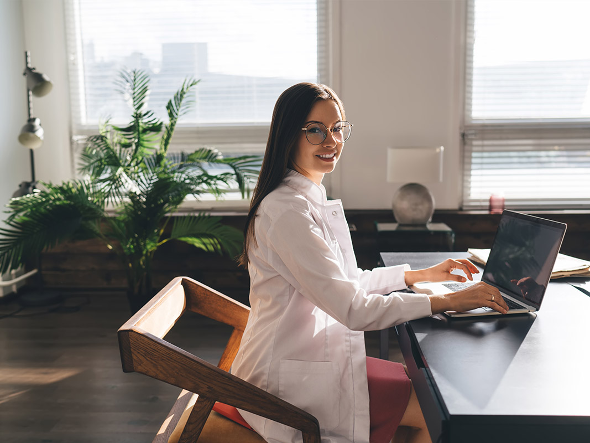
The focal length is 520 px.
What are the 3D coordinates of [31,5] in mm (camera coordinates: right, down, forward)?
(-2074, -1693, 4089)

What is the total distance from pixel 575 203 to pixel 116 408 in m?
3.61

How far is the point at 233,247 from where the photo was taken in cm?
340

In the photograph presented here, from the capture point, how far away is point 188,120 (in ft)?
13.7

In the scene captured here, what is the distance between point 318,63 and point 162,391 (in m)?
2.69

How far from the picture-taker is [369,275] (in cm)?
163

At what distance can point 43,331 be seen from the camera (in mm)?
3416

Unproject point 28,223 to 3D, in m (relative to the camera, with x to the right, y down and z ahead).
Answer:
(-1.58, 0.01, 3.09)

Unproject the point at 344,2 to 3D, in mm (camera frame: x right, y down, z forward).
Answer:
(374, -1661, 3965)

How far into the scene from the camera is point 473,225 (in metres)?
4.04

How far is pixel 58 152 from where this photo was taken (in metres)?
4.20

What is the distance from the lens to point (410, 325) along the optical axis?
4.24 feet

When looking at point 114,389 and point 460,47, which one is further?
point 460,47

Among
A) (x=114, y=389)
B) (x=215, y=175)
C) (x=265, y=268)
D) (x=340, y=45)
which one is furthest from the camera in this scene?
(x=340, y=45)

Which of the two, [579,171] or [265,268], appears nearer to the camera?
[265,268]

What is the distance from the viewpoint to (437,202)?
13.6 feet

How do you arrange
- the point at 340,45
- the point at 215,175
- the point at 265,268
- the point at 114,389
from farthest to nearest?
the point at 340,45
the point at 215,175
the point at 114,389
the point at 265,268

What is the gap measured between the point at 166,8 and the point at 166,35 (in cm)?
20

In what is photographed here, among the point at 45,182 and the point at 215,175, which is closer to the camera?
the point at 215,175

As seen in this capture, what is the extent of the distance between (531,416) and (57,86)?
4.24 metres

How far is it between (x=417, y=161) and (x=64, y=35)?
9.58 feet

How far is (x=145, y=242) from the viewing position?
3.35 m

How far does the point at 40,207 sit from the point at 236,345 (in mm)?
2166
